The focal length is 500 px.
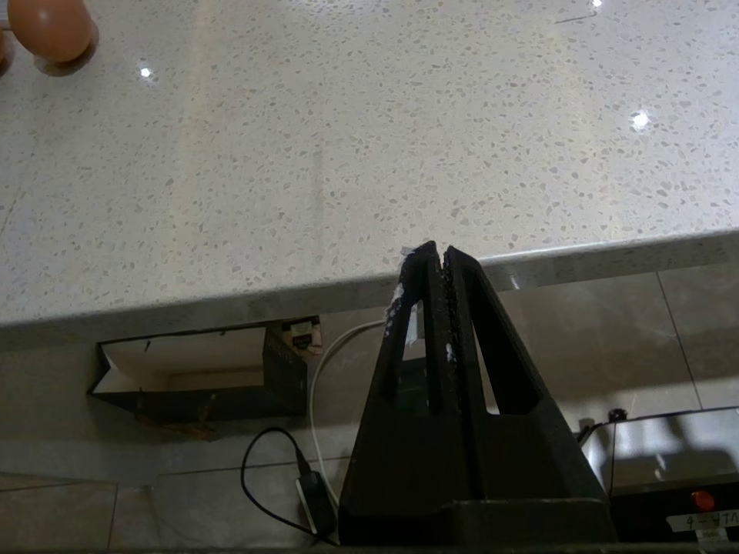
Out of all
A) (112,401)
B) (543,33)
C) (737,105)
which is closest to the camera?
(737,105)

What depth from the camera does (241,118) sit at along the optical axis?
1.002 ft

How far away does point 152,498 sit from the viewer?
3.709 ft

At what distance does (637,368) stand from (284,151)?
99.4 centimetres

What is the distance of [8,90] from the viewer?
0.354 metres

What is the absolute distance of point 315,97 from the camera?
302mm

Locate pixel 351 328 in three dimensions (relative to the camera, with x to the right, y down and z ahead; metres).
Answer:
(-0.041, 0.123, 1.205)

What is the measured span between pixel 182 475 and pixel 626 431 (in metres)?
0.936

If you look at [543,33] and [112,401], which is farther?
[112,401]

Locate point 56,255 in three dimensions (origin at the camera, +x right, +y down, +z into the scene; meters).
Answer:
(-0.174, -0.012, 0.286)

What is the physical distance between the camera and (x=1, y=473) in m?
0.769

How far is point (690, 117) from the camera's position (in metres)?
0.253

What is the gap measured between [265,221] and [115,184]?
102 mm

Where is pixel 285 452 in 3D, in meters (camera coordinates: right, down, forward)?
(-0.184, 0.393, 1.114)

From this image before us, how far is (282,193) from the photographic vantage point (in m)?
0.277

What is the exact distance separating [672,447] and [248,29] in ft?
2.605

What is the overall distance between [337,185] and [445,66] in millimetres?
101

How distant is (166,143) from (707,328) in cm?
113.5

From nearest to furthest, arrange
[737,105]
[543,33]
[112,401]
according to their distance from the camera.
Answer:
1. [737,105]
2. [543,33]
3. [112,401]

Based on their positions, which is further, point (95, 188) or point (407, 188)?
point (95, 188)

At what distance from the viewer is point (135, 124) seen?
0.320 m

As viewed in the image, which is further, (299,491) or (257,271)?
(299,491)

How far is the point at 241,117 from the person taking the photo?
0.306 m
